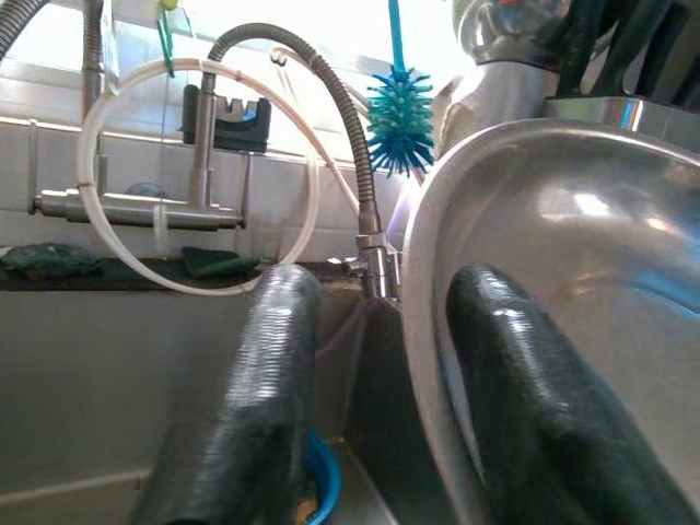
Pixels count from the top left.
the point at (265,471) or the point at (9,315) nearer to camera the point at (265,471)
Along the viewing direction, how far away is the point at (39,189)? around 389 millimeters
need distance the point at (552,51) to the point at (50,307) around 541 millimeters
Which one's nearer, the point at (591,98) or the point at (501,238)? the point at (501,238)
What's the distance to the point at (552,51) from the camera position? around 442 millimeters
